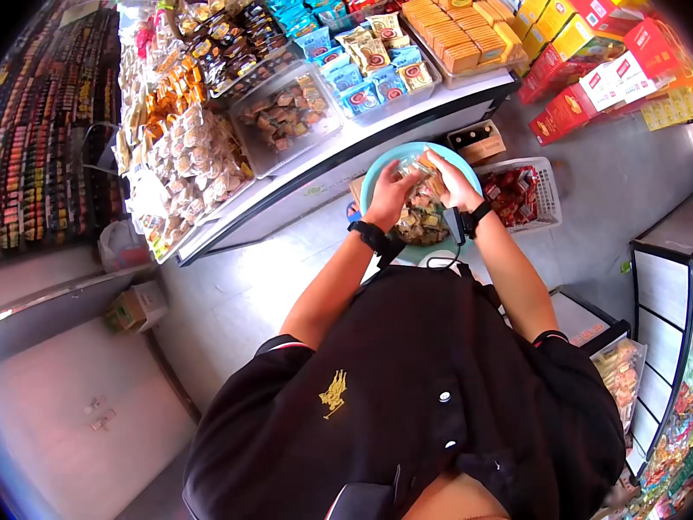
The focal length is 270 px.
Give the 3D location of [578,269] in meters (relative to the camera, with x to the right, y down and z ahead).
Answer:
(1.364, 0.035, 1.126)

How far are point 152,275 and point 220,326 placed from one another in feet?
3.117

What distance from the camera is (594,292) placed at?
3.544 feet

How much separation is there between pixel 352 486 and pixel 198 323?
2.217 metres

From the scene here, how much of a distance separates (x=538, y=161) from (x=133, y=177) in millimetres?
1897

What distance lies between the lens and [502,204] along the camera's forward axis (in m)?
1.244

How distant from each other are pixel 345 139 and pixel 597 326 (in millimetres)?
1322

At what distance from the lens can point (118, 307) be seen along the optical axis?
76.68 inches

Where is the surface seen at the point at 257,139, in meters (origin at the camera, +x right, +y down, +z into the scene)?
(-0.315, -0.428, 0.838)

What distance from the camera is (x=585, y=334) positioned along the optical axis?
0.795 m

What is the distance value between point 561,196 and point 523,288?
129.2 centimetres

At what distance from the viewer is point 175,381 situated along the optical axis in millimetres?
2369

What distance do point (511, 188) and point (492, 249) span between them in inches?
42.51

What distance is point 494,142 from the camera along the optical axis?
3.261 ft

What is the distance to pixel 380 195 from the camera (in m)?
0.495

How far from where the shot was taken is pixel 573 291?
115.0cm

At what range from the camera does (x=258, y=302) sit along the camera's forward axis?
173.7cm

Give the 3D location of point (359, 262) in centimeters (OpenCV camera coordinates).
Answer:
(2.2, 0.4, 44.3)
